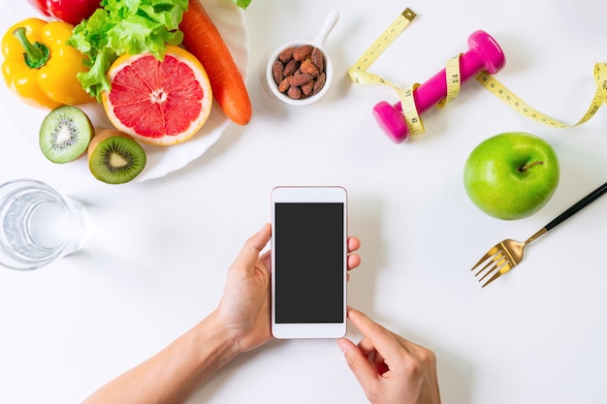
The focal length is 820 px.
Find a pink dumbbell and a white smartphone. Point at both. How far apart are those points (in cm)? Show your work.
Pink dumbbell: at (438, 84), depth ≈ 77.4 cm
White smartphone: at (308, 262), depth ≈ 77.0 cm
Gap across the image ≈ 20.8 cm
Depth gap = 77.4 − 77.0 = 0.4 cm
Distance = √(gap across the image² + depth gap²) = √(20.8² + 0.4²) = 20.8 cm
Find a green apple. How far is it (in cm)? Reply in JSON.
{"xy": [511, 174], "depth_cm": 73.0}
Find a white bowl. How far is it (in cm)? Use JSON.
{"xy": [298, 43], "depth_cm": 77.3}
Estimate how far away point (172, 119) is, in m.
0.758
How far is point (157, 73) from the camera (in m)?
0.745
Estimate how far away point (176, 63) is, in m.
0.745
